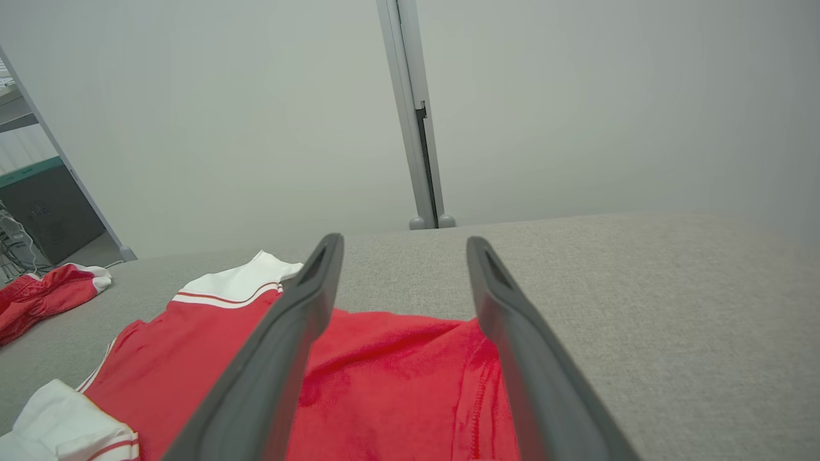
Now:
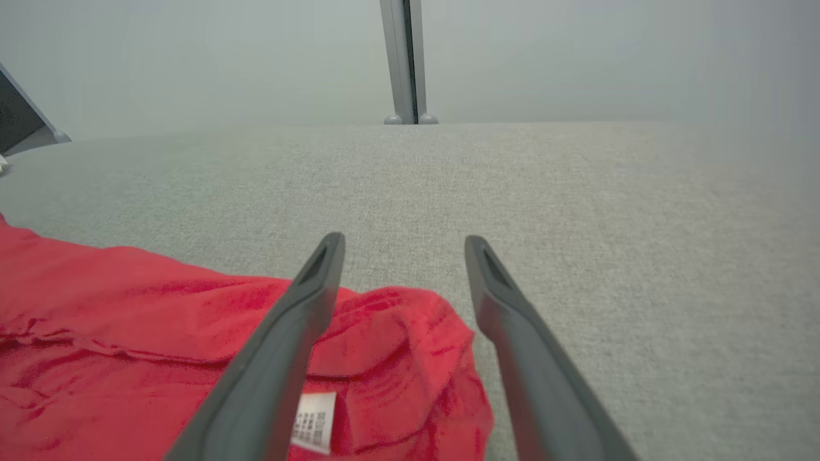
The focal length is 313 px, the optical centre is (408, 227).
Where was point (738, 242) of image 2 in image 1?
[695, 300]
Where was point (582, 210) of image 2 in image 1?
[579, 286]
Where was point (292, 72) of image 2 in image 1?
[335, 190]
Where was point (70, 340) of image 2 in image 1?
hidden
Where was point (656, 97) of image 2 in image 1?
[635, 185]
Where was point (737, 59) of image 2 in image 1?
[694, 150]
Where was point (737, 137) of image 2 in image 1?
[692, 220]
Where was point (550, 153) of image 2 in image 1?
[550, 246]
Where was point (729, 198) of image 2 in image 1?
[687, 268]
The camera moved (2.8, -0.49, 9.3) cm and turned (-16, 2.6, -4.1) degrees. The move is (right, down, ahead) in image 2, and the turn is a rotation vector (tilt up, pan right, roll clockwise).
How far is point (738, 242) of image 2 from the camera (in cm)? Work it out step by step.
Match in image 1: (695, 300)
Lens distortion: too large to triangulate
Depth by eye ≈ 17.6 cm
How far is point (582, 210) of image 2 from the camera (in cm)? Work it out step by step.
Match in image 1: (579, 286)
Lens distortion: small
Without the rotation = (579, 286) rotated by (16, -2.6, 4.1) degrees = (557, 209)
Parallax in x = 557 − 582 = -25 px
Pixels from centre = 557 − 408 = 149 px
Depth = (focal length × move right − pixels from centre × move ahead) ÷ parallax = (313 × 2.8 − 149 × 9.3) ÷ (-25) = (876.4 − 1385.7) ÷ (-25) = -509.3 ÷ (-25) = 20.4 cm
